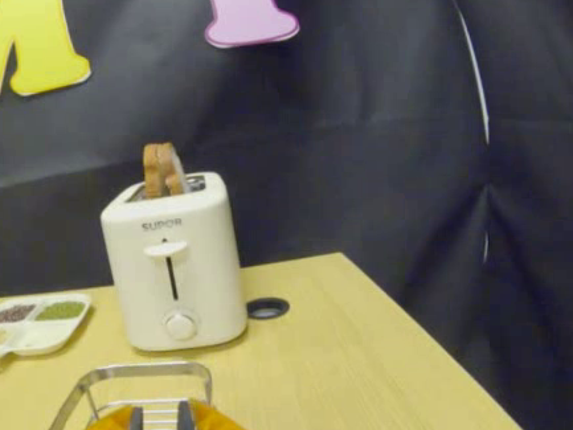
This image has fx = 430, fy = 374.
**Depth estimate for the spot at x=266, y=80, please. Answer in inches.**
26.6 in

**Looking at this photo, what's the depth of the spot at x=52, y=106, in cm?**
60.2 cm

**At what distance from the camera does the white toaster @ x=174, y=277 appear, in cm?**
35.1 cm

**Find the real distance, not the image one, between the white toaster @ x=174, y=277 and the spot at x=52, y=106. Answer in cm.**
46.3 cm

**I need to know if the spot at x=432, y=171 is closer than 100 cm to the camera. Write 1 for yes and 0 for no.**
1

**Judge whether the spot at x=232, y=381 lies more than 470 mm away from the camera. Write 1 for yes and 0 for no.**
0

